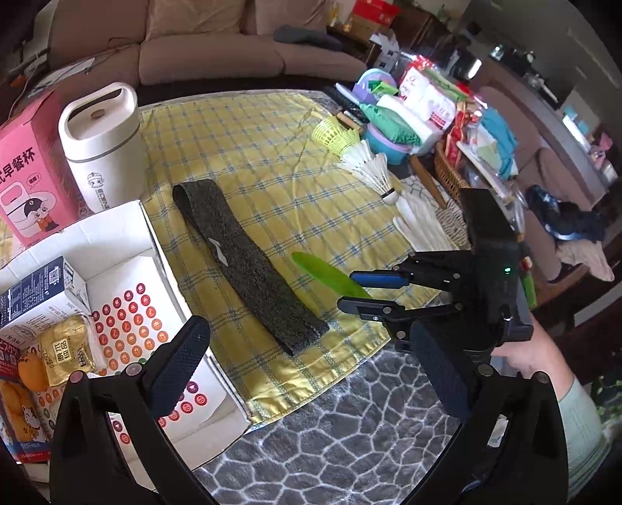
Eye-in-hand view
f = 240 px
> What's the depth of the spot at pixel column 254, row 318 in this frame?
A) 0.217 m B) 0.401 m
A
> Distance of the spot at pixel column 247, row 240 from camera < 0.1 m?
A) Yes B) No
B
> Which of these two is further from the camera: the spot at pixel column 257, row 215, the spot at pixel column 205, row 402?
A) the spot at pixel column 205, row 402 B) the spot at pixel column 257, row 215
B
